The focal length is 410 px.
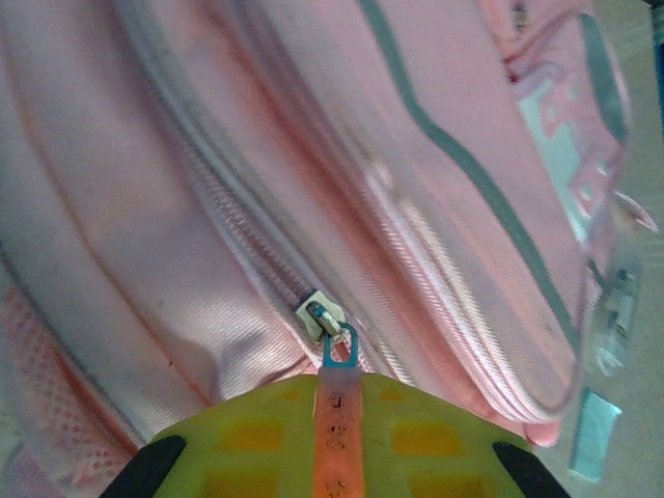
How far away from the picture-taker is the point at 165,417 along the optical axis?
13.2 cm

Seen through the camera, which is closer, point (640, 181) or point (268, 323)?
point (268, 323)

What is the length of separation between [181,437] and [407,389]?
0.141ft

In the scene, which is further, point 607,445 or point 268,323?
point 607,445

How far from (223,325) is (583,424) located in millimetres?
404

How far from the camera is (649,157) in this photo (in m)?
0.535

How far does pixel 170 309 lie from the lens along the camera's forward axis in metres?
0.132

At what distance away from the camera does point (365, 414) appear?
0.237 feet

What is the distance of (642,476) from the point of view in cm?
45.5

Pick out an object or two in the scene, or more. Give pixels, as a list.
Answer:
- zip track [239, 244]

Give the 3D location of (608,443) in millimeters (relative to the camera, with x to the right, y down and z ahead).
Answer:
(289, 204, 417)

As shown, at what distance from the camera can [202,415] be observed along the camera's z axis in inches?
2.75

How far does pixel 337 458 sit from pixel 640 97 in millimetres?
663

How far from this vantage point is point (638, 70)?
1.740ft

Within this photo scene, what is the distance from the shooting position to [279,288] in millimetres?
130

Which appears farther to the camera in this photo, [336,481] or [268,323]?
[268,323]

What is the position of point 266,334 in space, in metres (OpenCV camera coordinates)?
(-0.022, 0.028, 0.132)

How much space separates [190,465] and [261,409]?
0.056 feet
